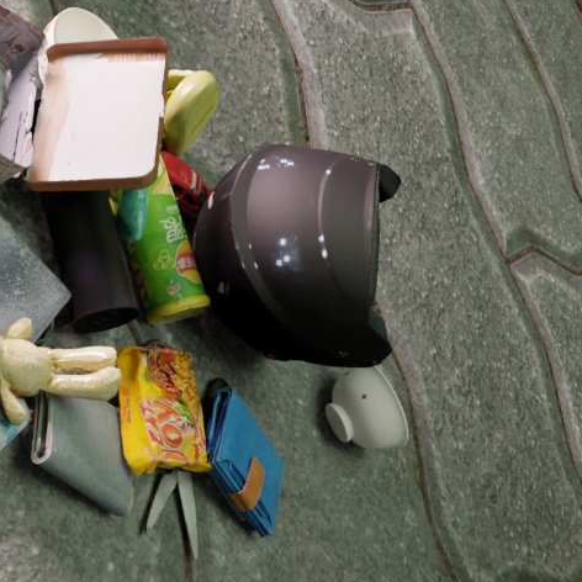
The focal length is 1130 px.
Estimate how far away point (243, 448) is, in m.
1.185
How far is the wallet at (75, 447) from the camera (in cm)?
105.9
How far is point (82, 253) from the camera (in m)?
1.103
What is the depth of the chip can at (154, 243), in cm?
122.8
